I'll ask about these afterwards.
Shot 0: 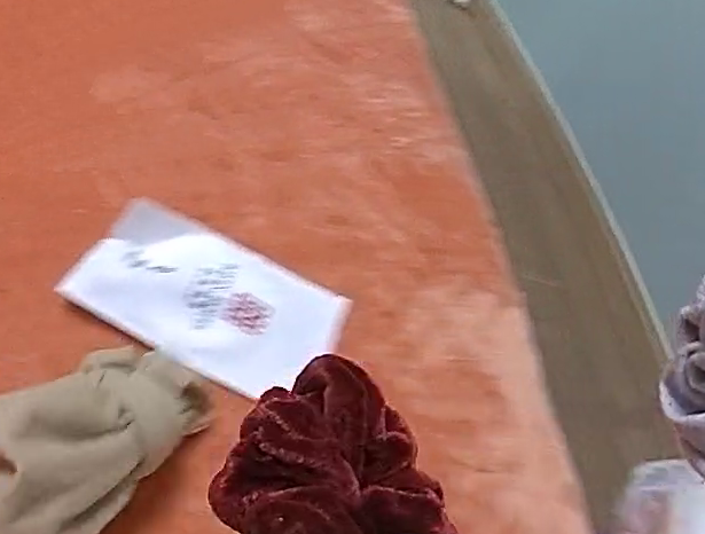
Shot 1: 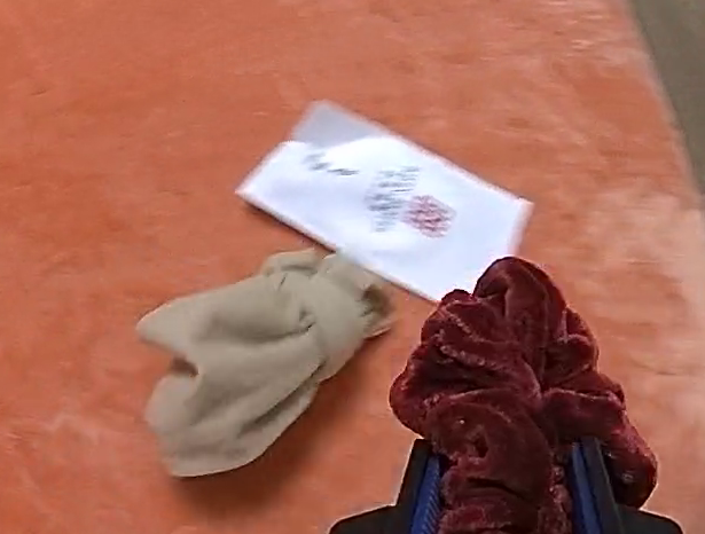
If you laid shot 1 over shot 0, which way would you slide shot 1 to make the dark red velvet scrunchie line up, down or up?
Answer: Down
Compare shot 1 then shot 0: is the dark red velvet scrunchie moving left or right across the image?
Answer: Left
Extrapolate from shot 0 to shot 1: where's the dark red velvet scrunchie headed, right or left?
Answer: Right
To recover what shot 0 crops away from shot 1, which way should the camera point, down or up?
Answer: Down
